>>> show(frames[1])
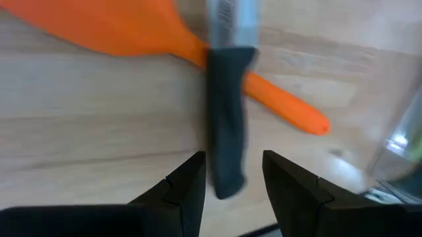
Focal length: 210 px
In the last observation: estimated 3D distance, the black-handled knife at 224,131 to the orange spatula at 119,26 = 7.1cm
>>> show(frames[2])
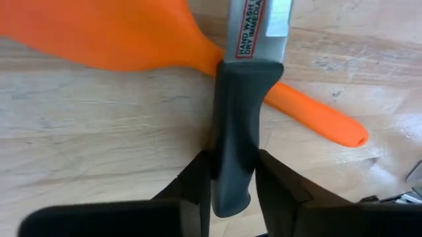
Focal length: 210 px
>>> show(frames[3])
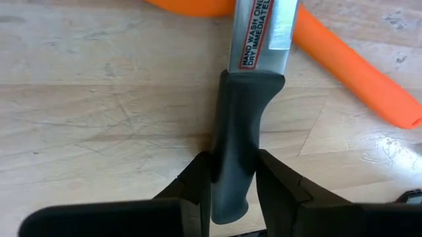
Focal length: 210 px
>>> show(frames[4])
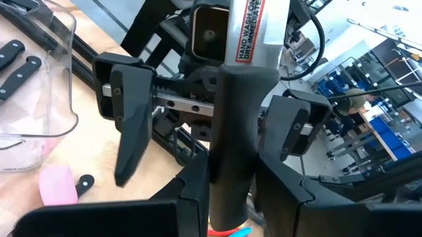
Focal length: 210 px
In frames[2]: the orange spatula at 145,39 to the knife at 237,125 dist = 4.4cm
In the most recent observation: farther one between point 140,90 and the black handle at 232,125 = point 140,90
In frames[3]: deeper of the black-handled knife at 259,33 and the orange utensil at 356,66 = the orange utensil
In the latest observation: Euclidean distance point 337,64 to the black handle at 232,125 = 578.3cm
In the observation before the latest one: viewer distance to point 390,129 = 13.5cm
